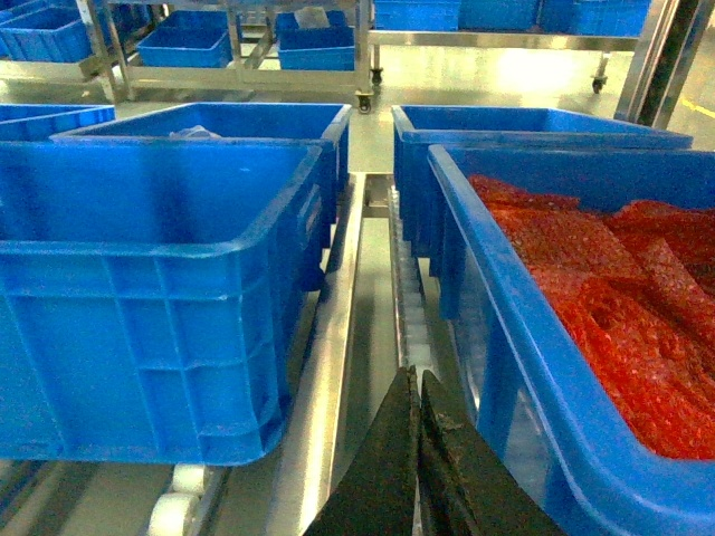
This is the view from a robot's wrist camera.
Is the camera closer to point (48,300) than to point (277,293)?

Yes

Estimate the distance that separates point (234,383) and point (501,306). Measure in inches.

6.7 inches

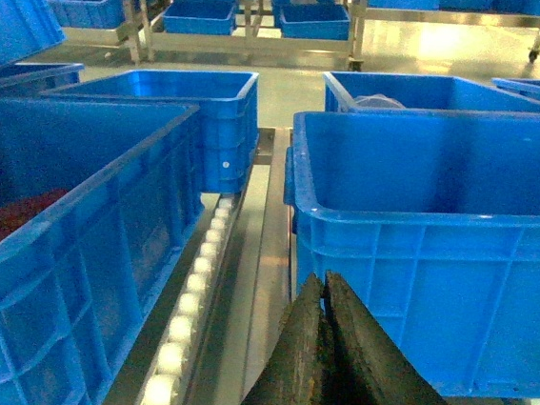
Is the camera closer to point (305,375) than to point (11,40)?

Yes

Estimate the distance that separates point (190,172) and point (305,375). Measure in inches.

19.0 inches

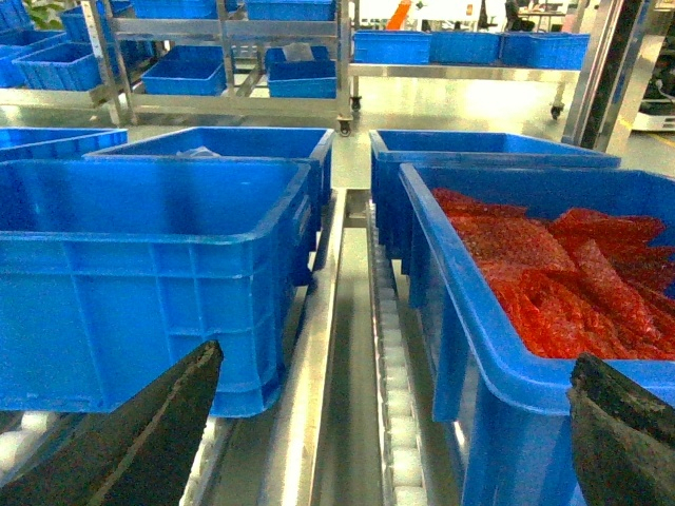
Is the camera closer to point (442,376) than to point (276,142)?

Yes

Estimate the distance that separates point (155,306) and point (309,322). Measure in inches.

8.3 inches

